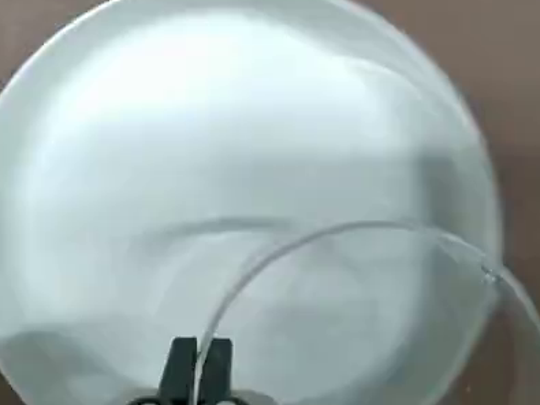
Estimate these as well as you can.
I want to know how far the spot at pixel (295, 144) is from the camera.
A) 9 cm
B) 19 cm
B) 19 cm
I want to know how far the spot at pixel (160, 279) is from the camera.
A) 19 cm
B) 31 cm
A) 19 cm
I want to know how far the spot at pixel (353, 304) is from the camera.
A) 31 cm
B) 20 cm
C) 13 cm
B) 20 cm
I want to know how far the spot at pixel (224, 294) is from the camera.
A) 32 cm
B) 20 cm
B) 20 cm
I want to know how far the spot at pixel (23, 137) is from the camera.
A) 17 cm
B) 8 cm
A) 17 cm
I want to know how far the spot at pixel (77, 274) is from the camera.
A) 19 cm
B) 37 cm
A) 19 cm
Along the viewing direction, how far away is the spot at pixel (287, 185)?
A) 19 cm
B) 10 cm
A) 19 cm
